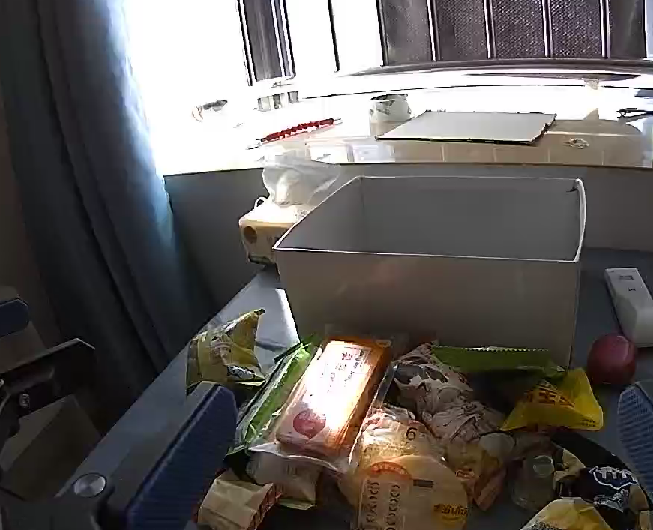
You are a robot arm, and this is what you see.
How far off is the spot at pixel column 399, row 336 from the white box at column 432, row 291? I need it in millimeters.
50 mm.

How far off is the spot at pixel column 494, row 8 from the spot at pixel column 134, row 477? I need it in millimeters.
1028 mm.

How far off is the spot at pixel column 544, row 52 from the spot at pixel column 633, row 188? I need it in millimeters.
499 mm.

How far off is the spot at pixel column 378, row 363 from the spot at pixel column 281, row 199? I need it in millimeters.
367 mm.

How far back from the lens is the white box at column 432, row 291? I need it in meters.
0.396 m.

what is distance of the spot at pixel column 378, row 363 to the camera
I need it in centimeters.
37.4 cm.

